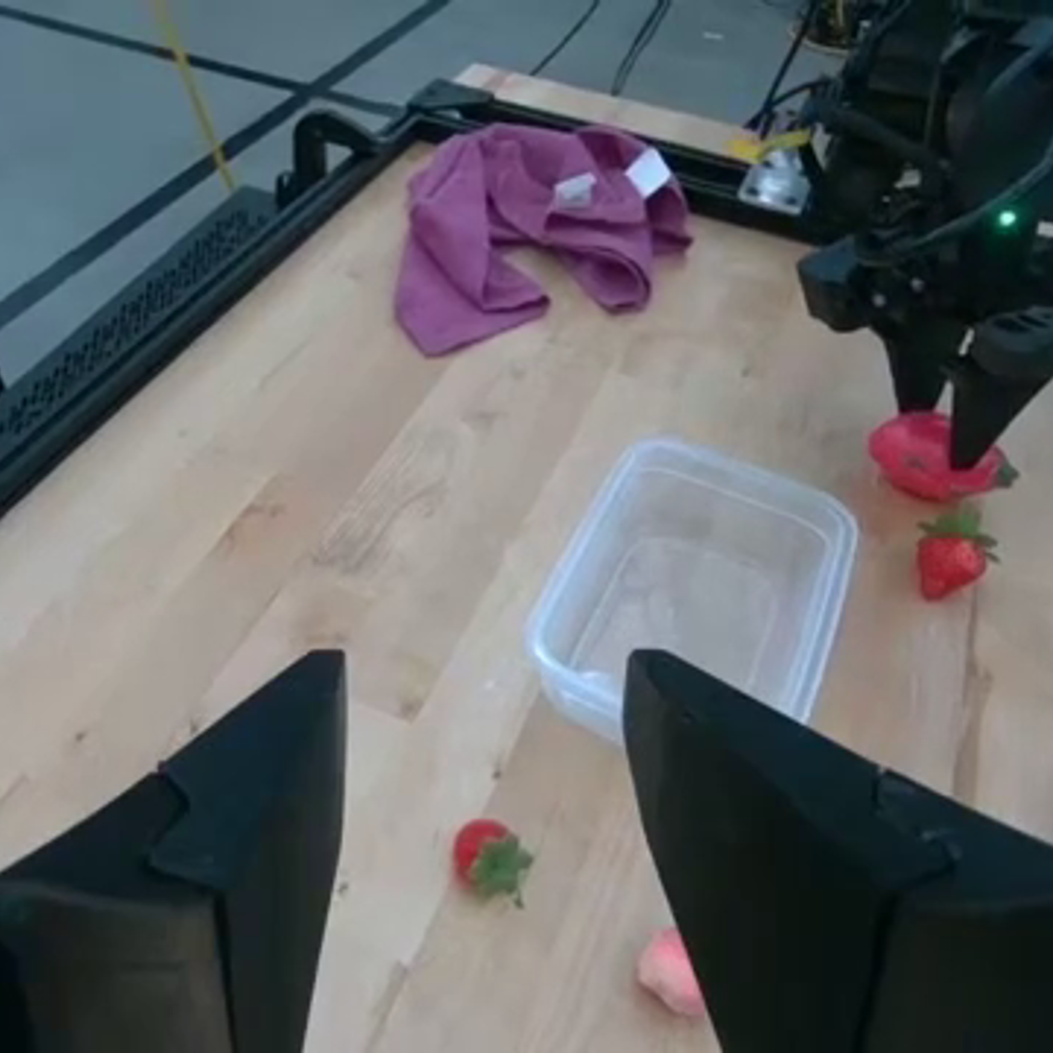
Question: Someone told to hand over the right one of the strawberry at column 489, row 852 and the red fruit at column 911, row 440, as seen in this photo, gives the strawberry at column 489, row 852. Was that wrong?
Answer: yes

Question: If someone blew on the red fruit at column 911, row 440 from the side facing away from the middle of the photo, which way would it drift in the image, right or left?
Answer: left

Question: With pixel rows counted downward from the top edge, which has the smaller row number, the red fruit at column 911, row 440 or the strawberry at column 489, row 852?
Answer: the red fruit

